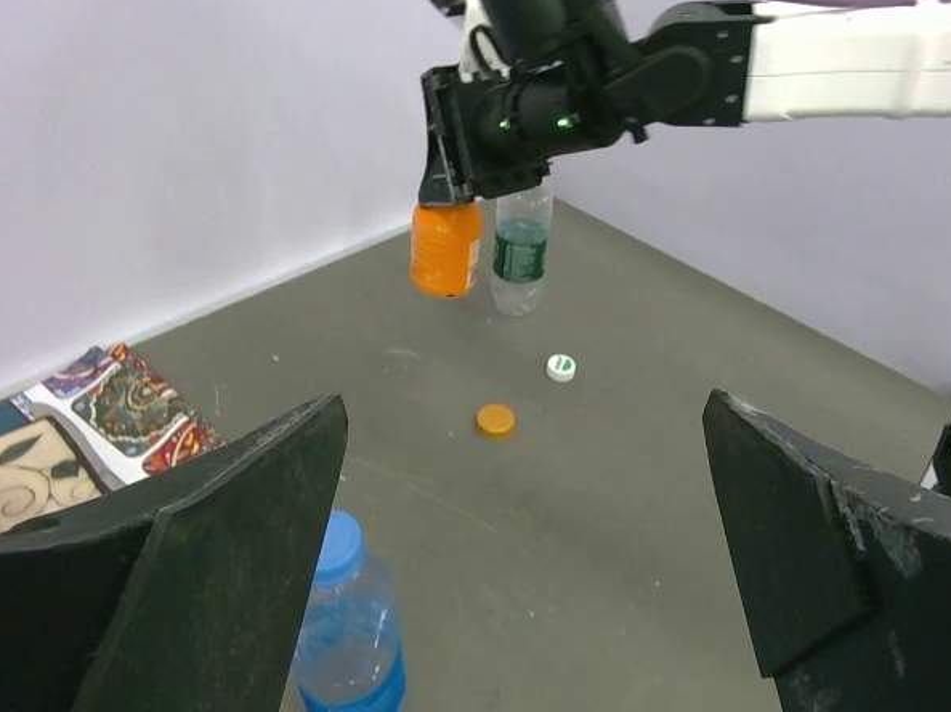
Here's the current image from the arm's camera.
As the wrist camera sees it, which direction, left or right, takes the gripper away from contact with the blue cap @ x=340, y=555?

right

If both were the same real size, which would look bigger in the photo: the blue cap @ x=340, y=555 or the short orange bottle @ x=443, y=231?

the blue cap

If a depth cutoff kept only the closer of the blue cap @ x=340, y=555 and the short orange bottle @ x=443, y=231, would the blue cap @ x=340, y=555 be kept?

yes

